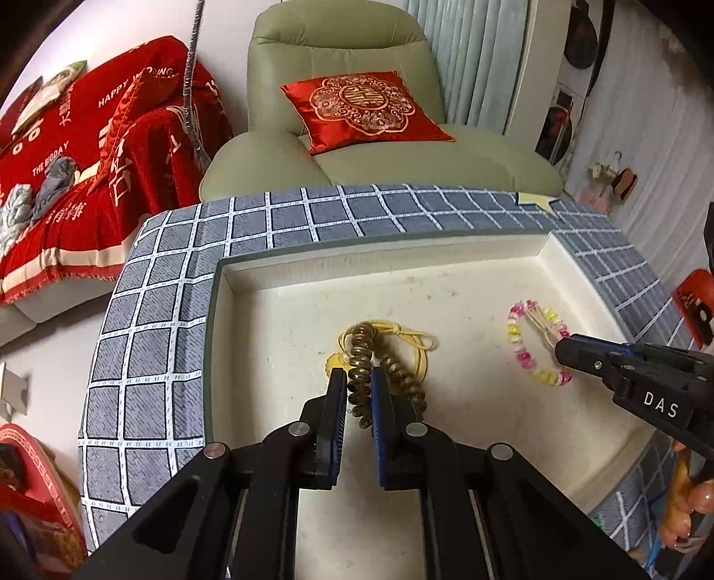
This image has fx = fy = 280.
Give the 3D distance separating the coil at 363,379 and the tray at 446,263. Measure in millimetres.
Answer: 132
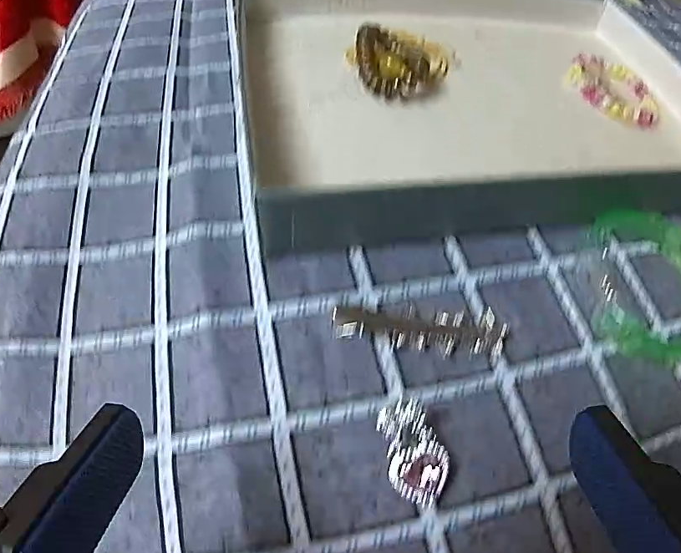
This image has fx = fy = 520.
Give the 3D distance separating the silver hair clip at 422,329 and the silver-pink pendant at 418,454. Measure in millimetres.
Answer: 45
